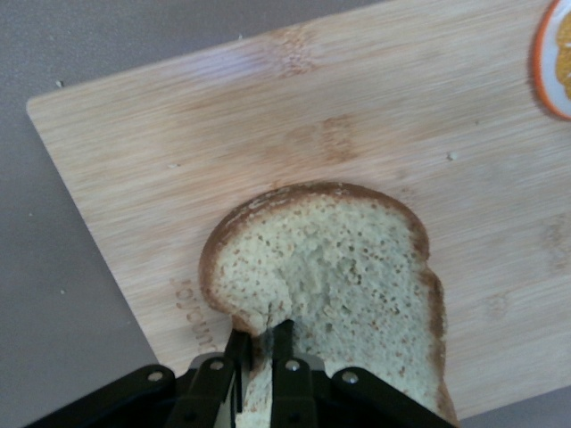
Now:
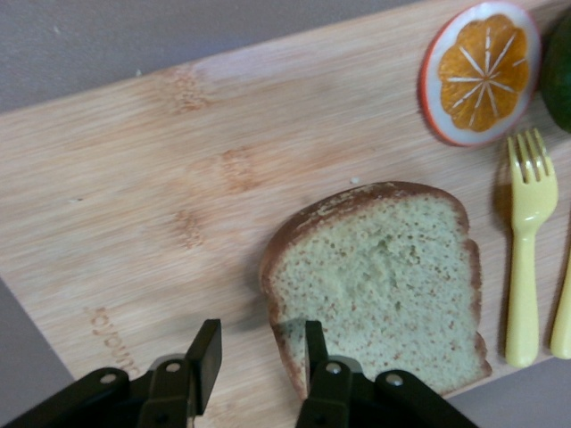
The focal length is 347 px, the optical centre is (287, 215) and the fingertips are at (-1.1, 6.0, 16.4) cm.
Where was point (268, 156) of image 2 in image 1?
[368, 126]
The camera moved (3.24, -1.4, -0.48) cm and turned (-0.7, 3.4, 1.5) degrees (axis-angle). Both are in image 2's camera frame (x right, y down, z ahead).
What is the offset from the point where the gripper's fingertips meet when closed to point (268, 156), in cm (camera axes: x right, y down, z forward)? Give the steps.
Match in image 1: (368, 126)
Lens distortion: small
Without the rotation = (368, 126) rotated by (0.7, -3.4, -1.5) degrees = (344, 121)
Parallax in x = 344 − 268 = 76 px
Pixels from centre = 344 − 287 = 57 px
Depth = (focal length × move right − pixels from centre × move ahead) ÷ parallax = (347 × 3.24 − 57 × (-0.48)) ÷ 76 = (1124.28 − (-27.36)) ÷ 76 = 1151.64 ÷ 76 = 15.2 cm
Right of the camera = (x − centre x) × depth ÷ focal length = (268 − 287) × 15.2 ÷ 347 = -0.8 cm
Down from the camera = (y − centre y) × depth ÷ focal length = (156 − 215) × 15.2 ÷ 347 = -2.6 cm
From the fingertips = (right, down, depth) − fingertips = (-0.8, -2.6, 15.2) − (-1.1, 6.0, 16.4) = (0.3, -8.6, -1.2) cm
Would closing now pinch that exact spot? no
